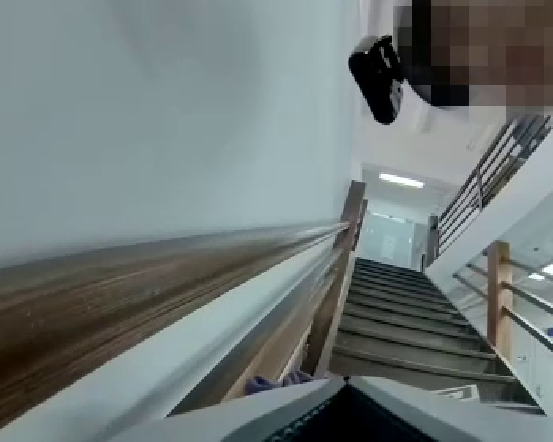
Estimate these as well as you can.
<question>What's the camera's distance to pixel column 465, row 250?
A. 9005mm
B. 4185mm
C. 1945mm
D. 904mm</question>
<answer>C. 1945mm</answer>
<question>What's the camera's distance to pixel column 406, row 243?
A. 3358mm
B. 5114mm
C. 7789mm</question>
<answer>B. 5114mm</answer>
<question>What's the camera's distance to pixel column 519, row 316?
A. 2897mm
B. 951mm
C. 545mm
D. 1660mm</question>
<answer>B. 951mm</answer>
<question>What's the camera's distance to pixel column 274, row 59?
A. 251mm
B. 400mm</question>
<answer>B. 400mm</answer>
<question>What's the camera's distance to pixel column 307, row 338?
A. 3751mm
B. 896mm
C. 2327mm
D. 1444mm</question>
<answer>D. 1444mm</answer>
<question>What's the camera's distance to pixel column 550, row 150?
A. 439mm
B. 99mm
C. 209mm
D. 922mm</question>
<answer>D. 922mm</answer>
